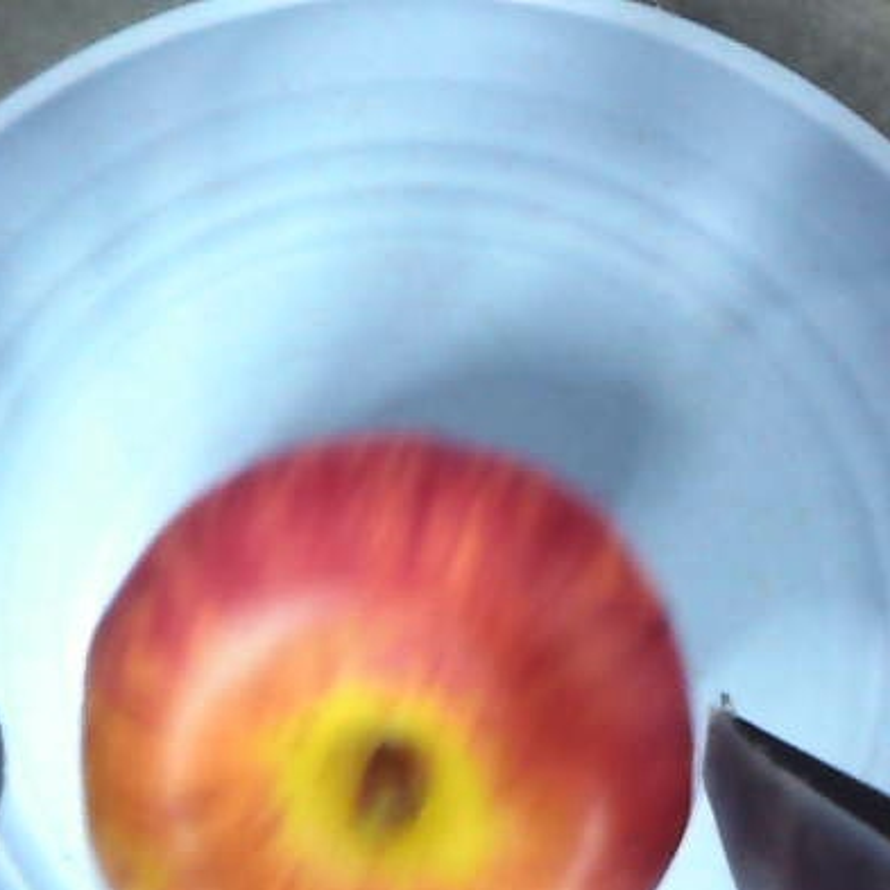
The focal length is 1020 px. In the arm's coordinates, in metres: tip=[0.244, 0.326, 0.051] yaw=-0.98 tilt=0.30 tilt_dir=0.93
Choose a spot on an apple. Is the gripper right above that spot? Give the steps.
Apple: at (386, 714)
Spot straight below the gripper: (366, 737)
Gap right in the picture ≈ 0.005 m
Gap up in the picture ≈ 0.009 m
Picture right, in the arm's axes = (cos(yaw), sin(yaw)) = (cos(-0.98), sin(-0.98)) = (0.557, -0.830)
Picture up, in the arm's axes = (-sin(yaw), cos(yaw)) = (0.830, 0.557)
Move = gap right × picture right + gap up × picture up = 0.005 × (0.557, -0.830) + 0.009 × (0.830, 0.557) = (0.010, 0.001) m
Goal = tip + move = (0.244, 0.326) + (0.010, 0.001) = (0.254, 0.327) m
Distance to move = √(0.010² + 0.001²) = 0.010 m
Lined up (within 0.02 m)? 0.010 < 0.02, so yes
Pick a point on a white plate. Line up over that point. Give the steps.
White plate: at (578, 236)
Spot straight below the gripper: (366, 737)
Gap right in the picture ≈ 0.028 m
Gap up in the picture ≈ 0.070 m
Picture right, in the arm's axes = (cos(yaw), sin(yaw)) = (cos(-0.98), sin(-0.98)) = (0.557, -0.830)
Picture up, in the arm's axes = (-sin(yaw), cos(yaw)) = (0.830, 0.557)
Move = gap right × picture right + gap up × picture up = 0.028 × (0.557, -0.830) + 0.070 × (0.830, 0.557) = (0.074, 0.016) m
Goal = tip + move = (0.244, 0.326) + (0.074, 0.016) = (0.318, 0.342) m
Distance to move = √(0.074² + 0.016²) = 0.076 m
Already lined up (within 0.02 m)? 0.076 ≥ 0.02, so no
